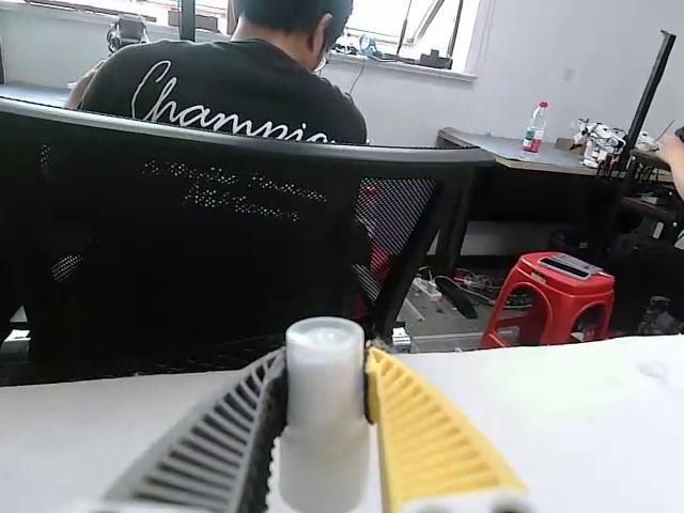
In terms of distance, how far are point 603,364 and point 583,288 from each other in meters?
0.965

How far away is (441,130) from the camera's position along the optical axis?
2.030m

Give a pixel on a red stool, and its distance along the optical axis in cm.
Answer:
(550, 294), 136.0 cm

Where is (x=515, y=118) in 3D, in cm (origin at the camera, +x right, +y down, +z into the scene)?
(80.9, -58.4, 214.0)

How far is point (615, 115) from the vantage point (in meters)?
2.255

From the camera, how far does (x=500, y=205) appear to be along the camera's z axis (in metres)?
1.979

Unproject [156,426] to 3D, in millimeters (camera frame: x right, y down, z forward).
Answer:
(-103, 103, 288)

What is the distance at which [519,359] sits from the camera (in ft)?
1.445

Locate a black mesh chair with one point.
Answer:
(161, 214)

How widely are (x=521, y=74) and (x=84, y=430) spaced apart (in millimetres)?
2193

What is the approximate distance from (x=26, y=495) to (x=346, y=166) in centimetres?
32.9

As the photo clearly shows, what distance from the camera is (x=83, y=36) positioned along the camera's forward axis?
1.631m

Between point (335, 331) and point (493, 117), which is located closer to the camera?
point (335, 331)

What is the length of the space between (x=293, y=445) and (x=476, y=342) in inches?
61.20

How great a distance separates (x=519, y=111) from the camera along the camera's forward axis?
2134mm

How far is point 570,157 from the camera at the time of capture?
6.065 feet

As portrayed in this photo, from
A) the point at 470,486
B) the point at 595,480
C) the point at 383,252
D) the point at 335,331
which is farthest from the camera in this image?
the point at 383,252

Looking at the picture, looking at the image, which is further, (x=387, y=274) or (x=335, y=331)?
(x=387, y=274)

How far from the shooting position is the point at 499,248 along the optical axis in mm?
2096
